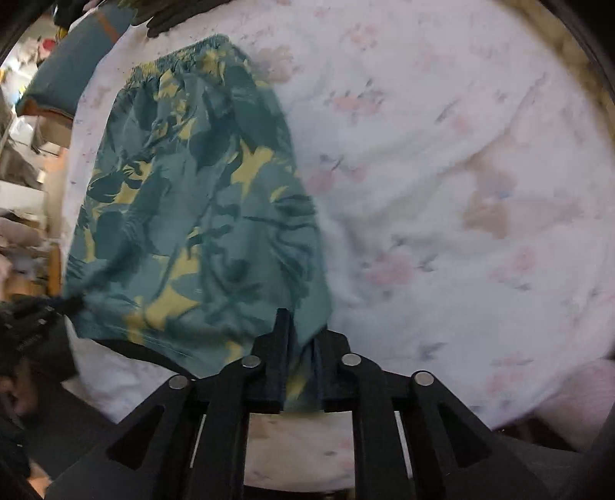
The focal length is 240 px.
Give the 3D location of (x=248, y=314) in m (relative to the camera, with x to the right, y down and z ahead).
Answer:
(-0.031, 0.035, 0.140)

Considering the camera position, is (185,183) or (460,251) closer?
(460,251)

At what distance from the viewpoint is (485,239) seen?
0.420 feet

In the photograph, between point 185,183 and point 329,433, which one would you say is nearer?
point 329,433

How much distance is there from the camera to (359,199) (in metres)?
0.155

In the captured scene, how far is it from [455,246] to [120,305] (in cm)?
26.4

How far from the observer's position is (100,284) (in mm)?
166

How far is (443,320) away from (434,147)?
0.122 m

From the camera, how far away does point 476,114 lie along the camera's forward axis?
13.0 cm

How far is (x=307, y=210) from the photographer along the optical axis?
140 millimetres

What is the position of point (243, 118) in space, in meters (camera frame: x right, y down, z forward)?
(-0.045, -0.112, 0.165)

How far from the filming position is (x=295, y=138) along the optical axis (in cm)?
17.1

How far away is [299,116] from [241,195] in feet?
0.277

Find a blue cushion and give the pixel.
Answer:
(73, 69)

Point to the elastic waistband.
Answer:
[181, 58]

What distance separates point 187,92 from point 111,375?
1.069ft

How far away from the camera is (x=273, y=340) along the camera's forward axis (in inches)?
3.70

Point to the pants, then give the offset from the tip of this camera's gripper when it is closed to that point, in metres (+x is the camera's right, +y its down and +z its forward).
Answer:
[200, 200], offset (-0.078, -0.080, 0.040)

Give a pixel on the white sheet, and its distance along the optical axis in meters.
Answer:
(461, 192), 0.134 meters

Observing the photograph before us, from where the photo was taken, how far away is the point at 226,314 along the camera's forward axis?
0.143 metres
